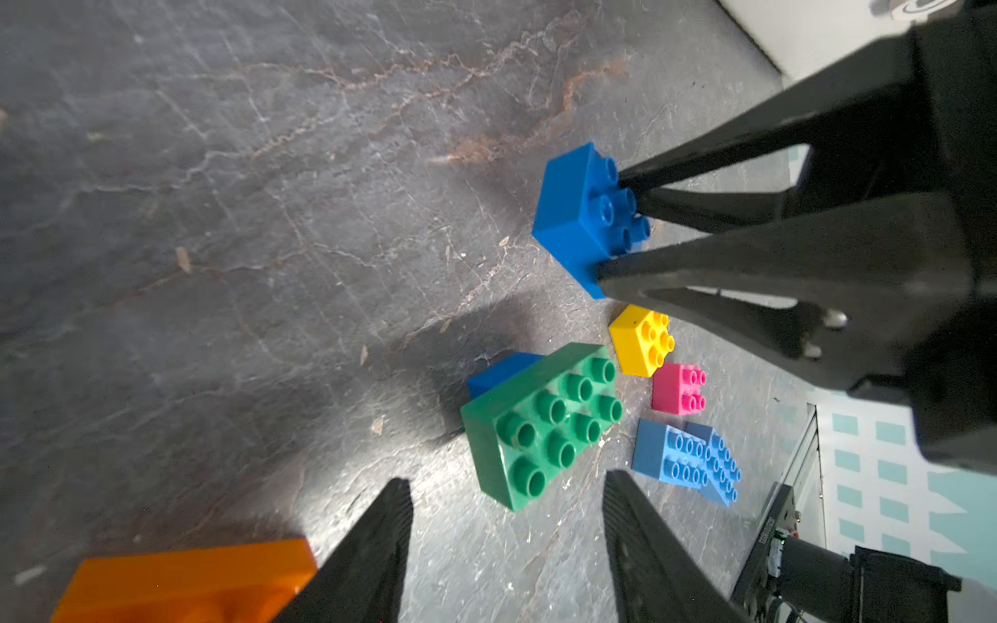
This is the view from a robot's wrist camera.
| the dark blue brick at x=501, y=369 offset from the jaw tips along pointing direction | 6 cm |
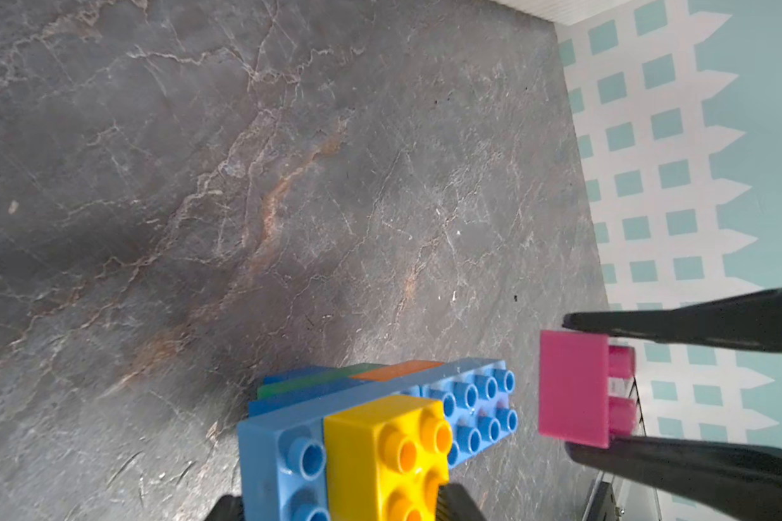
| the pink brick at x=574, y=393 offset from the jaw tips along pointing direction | 4 cm |
